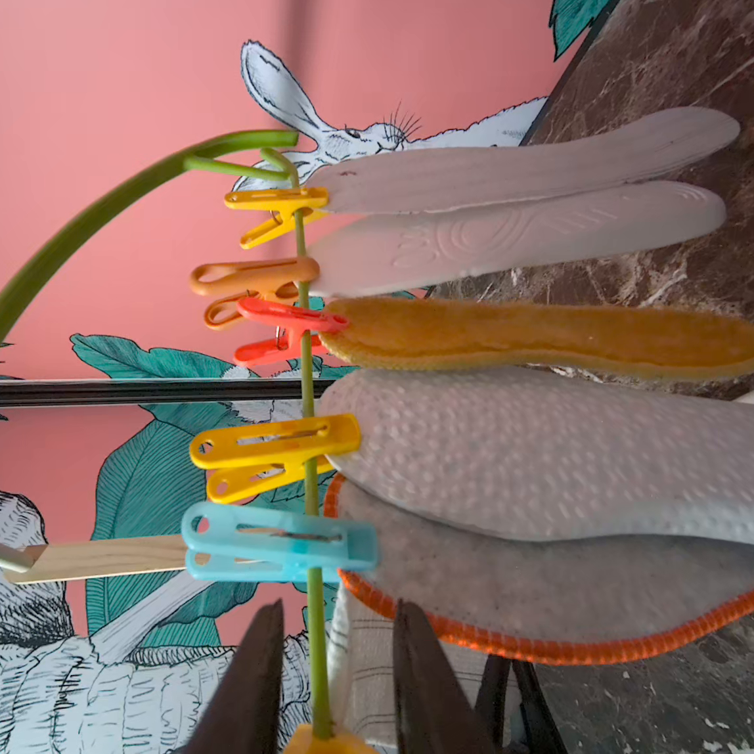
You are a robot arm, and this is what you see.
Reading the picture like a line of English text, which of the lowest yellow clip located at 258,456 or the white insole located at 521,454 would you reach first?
the lowest yellow clip
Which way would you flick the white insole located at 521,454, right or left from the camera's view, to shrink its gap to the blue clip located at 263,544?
left
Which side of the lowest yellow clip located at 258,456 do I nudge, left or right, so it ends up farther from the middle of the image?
right
